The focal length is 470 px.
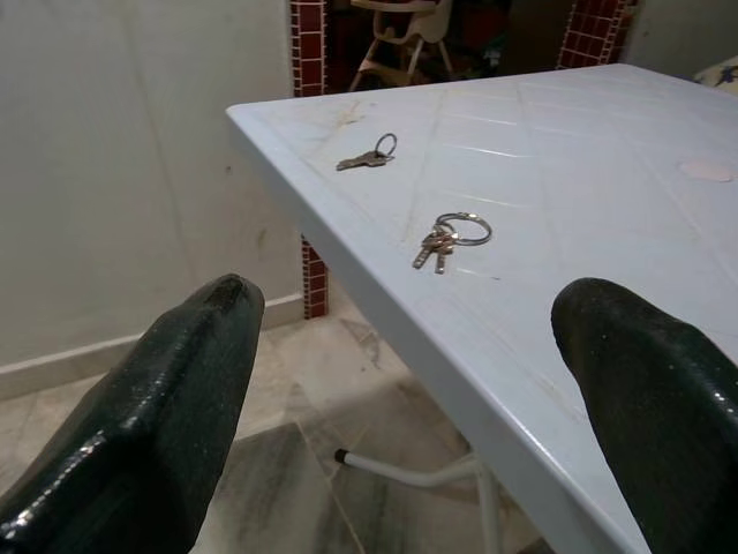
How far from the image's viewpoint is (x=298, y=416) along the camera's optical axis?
1.02 meters

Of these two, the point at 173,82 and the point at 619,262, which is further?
the point at 173,82

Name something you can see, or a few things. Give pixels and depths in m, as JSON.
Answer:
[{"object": "white counter", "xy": [600, 207], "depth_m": 0.379}]

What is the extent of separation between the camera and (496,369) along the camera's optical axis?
0.753 ft

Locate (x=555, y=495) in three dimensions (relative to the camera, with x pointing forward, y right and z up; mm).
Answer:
(187, 75, -92)

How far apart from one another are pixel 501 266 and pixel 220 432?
252 millimetres

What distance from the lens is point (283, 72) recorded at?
96.6 cm

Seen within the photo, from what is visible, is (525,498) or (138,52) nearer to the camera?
(525,498)

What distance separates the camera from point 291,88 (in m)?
0.98

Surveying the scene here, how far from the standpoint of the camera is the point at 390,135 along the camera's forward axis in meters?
0.49

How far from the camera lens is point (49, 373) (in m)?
1.02

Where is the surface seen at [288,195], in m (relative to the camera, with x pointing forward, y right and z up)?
(0.402, -0.070, 0.063)

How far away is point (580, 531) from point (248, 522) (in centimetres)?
82.4

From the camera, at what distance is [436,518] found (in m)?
0.86

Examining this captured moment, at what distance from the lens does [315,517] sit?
85.9 centimetres

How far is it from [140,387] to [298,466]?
95.8 centimetres

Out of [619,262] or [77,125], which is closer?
[619,262]

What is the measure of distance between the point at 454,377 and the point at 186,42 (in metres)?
0.89
